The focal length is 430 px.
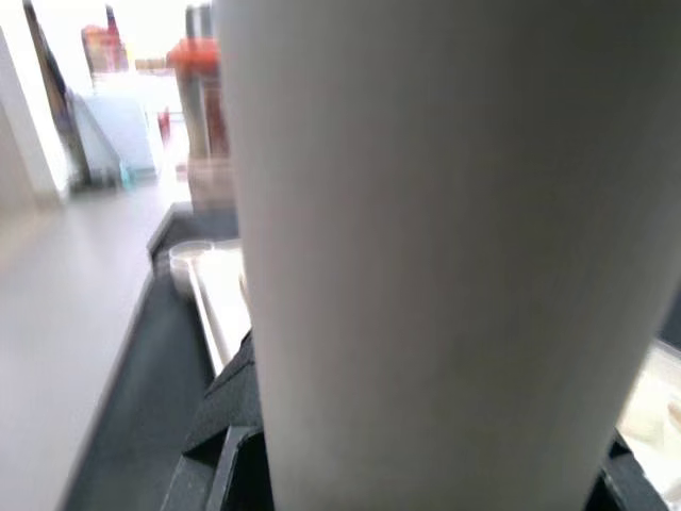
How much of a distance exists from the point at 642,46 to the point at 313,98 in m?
0.026

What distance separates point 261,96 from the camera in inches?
1.64

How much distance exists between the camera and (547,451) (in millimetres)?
52

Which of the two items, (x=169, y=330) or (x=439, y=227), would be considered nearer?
(x=439, y=227)

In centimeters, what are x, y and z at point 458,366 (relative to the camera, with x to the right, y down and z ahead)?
(1.2, 1.3, 4.6)

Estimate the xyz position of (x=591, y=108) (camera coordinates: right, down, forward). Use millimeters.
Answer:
(20, -11, 35)

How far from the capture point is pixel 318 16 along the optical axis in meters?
0.036

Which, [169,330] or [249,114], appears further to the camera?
[169,330]

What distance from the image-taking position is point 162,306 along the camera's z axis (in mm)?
502

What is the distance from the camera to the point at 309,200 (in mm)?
43

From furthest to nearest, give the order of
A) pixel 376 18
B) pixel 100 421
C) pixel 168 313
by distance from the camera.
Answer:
1. pixel 168 313
2. pixel 100 421
3. pixel 376 18

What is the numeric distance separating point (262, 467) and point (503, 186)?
55mm

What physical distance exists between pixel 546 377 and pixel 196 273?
490mm

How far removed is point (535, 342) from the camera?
4.5 centimetres

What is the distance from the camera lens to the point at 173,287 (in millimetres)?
537

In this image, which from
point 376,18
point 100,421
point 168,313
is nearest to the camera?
point 376,18

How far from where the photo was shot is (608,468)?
0.207 ft

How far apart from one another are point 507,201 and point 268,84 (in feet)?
0.080

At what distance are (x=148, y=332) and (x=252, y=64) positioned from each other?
47.4cm

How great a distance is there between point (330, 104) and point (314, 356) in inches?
1.12

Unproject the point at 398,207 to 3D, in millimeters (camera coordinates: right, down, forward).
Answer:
(5, -4, 41)

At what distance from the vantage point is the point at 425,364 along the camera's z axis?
4.7 centimetres

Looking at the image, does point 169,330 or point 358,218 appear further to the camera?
point 169,330
